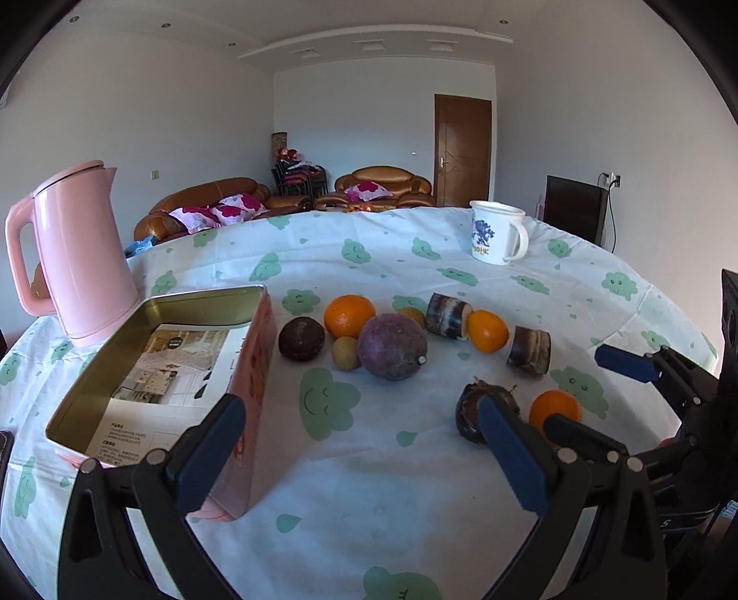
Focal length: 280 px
distance camera the spot at (291,528)
Reply in plain English. The spot at (291,528) sits about 11.2 cm away.
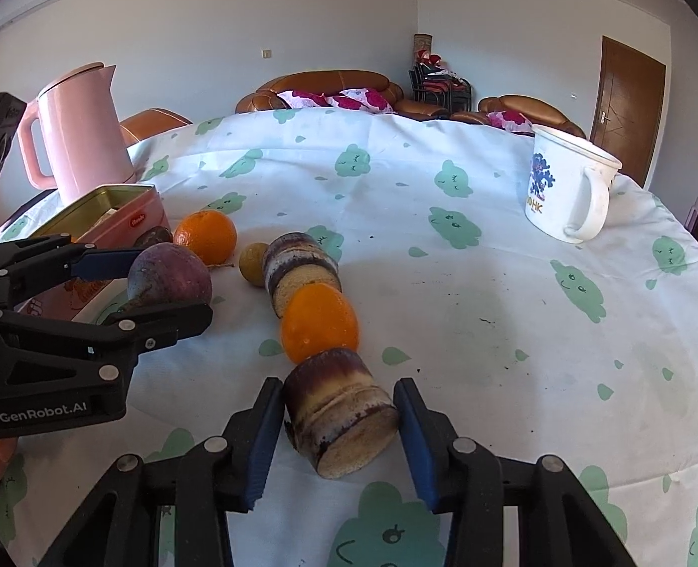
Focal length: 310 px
distance camera the spot at (101,156)
Reply in plain English. The spot at (101,156) sits about 31.4 cm away.
